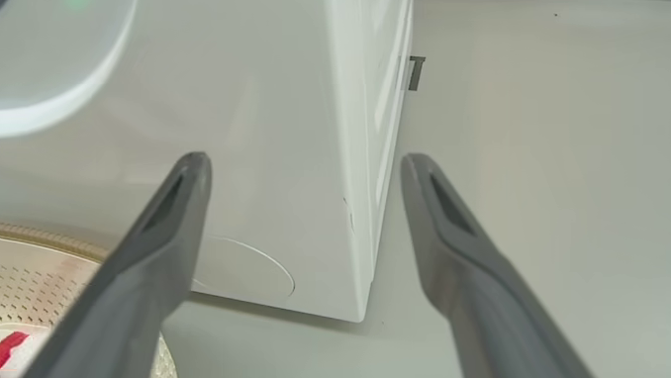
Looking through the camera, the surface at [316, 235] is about 13.7 in away.
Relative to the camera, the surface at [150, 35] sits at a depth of 9.4 in.
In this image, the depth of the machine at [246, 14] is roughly 8.8 in.
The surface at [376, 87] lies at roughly 14.8 in from the camera.
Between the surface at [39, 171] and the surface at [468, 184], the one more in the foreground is the surface at [39, 171].
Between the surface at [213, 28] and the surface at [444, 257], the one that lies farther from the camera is the surface at [213, 28].
